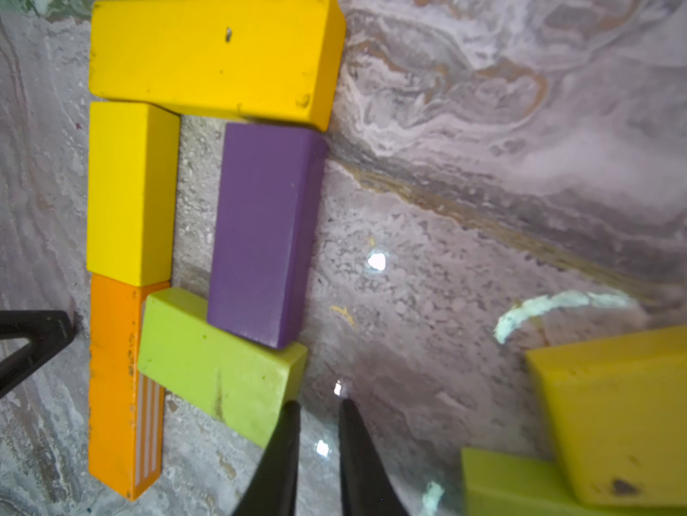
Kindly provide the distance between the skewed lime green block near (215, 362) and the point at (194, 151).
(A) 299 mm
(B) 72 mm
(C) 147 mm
(B)
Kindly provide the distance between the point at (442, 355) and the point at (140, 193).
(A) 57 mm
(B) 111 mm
(B)
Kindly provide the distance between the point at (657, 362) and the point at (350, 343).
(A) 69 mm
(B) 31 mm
(A)
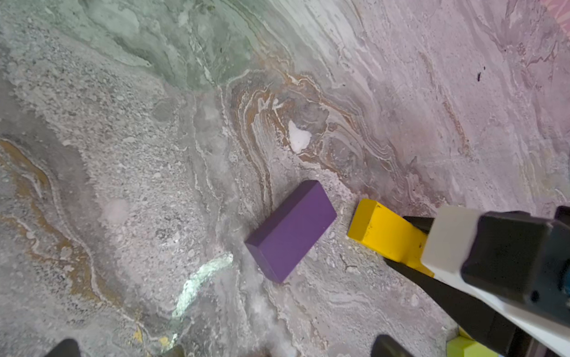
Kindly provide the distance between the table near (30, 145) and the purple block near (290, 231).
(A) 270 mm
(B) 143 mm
(B)
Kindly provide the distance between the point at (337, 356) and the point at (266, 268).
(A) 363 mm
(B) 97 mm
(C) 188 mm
(B)
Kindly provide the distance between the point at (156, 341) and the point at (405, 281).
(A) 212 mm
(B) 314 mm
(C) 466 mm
(A)
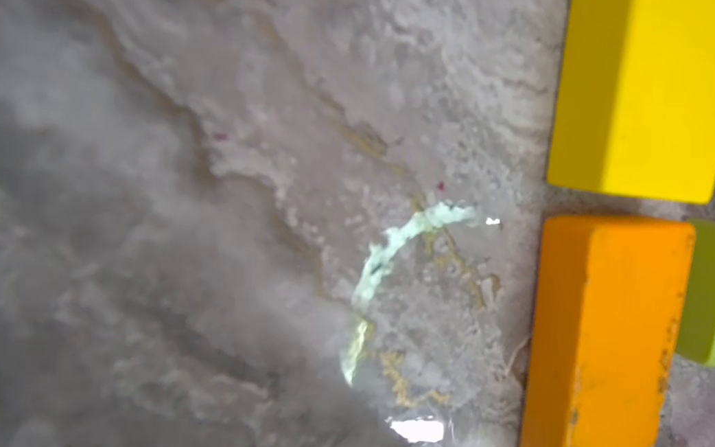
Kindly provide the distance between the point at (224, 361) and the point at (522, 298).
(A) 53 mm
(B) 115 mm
(A)
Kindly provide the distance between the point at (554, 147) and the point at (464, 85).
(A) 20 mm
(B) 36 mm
(A)
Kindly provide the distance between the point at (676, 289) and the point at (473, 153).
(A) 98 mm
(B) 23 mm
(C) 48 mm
(C)
